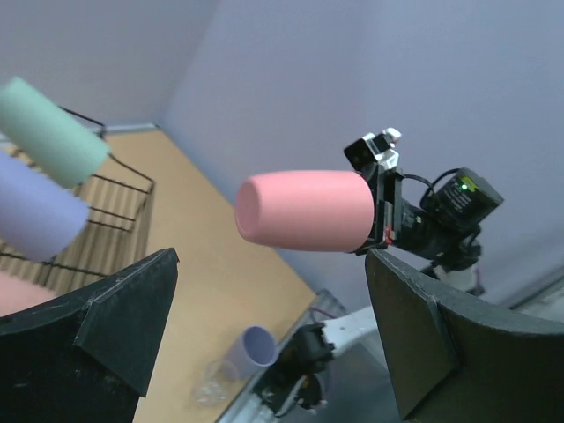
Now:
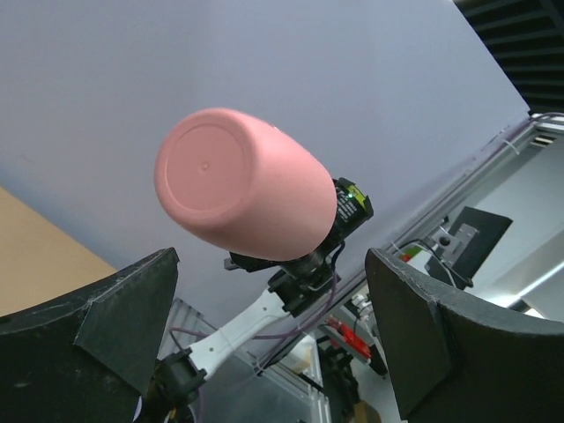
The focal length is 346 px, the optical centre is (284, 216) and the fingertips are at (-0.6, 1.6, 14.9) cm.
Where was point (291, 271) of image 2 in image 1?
[420, 255]
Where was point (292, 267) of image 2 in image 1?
[415, 252]
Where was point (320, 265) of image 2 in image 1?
[447, 250]
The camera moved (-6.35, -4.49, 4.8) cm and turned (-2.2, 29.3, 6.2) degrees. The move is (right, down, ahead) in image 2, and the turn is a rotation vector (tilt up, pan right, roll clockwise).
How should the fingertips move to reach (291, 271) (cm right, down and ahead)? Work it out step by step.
Match in image 1: (420, 255)
Lens distortion: small
Corrected for the turn = (420, 255) rotated by (2.2, -29.3, -6.2) degrees = (239, 235)
Parallax in x = 239 - 291 = -52 px
Pixels from centre = 239 - 284 = -45 px
Depth = (focal length * move right - pixels from centre * move ahead) / parallax = (346 * (-6.35) - (-45) * 4.8) / (-52) = (-2197.1 - (-216)) / (-52) = -1981.1 / (-52) = 38.1 cm
Right of the camera = (x - centre x) * depth / focal length = (291 - 284) * 38.1 / 346 = 0.8 cm
Down from the camera = (y - centre y) * depth / focal length = (271 - 216) * 38.1 / 346 = 6.1 cm
Offset = (right, down, depth) - fingertips = (0.8, 6.1, 38.1) - (-0.6, 1.6, 14.9) = (1.4, 4.5, 23.2) cm
If I closed now, would that point be between the fingertips? no
